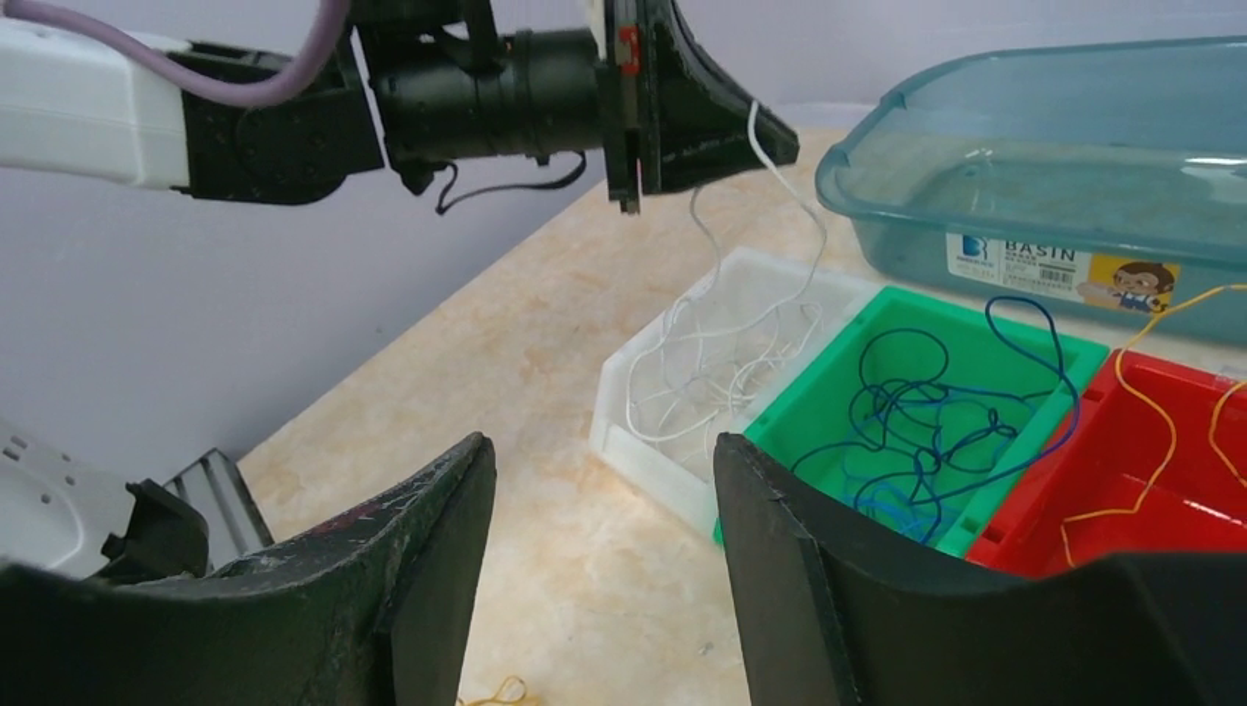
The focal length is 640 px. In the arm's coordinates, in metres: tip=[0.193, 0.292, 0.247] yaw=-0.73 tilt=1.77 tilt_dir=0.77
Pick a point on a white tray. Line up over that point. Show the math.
White tray: at (647, 449)
Going straight down, the gripper lands: below the picture
Gap right in the picture ≈ -0.042 m
Gap up in the picture ≈ 0.180 m
Picture right, in the arm's axes = (cos(yaw), sin(yaw)) = (cos(-0.73), sin(-0.73)) = (0.745, -0.667)
Picture up, in the arm's axes = (-sin(yaw), cos(yaw)) = (0.667, 0.745)
Move = gap right · picture right + gap up · picture up = -0.042 · (0.745, -0.667) + 0.180 · (0.667, 0.745) = (0.089, 0.162) m
New position = tip + move = (0.193, 0.292) + (0.089, 0.162) = (0.282, 0.454) m
Distance to move = √(0.089² + 0.162²) = 0.185 m
Lined up already (within 0.02 m)? 0.185 ≥ 0.02, so no
